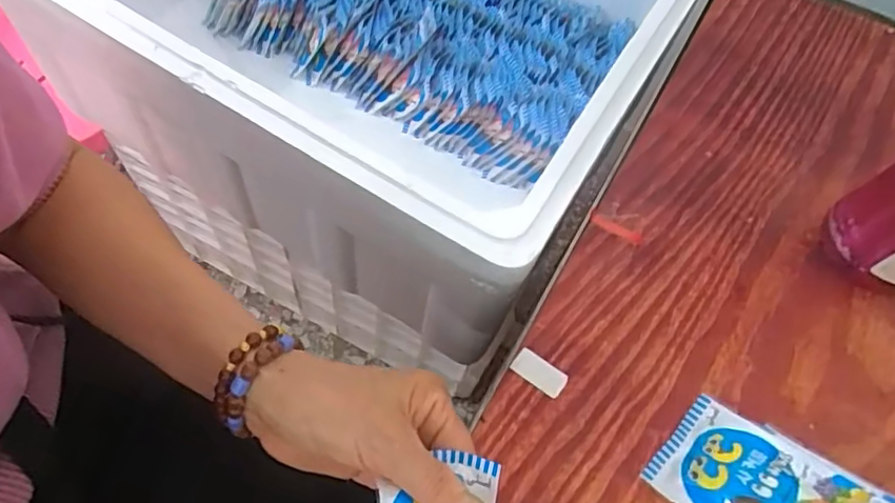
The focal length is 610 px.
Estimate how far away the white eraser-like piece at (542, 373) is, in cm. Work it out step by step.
Edges: (515, 356), (563, 390)
True span ≈ 3.6 cm
Apparent span = √((563 - 515)² + (390 - 356)²) = 59 px
Distance = focal length · true span / apparent span = 610 · 3.6 / 59 = 37.2 cm
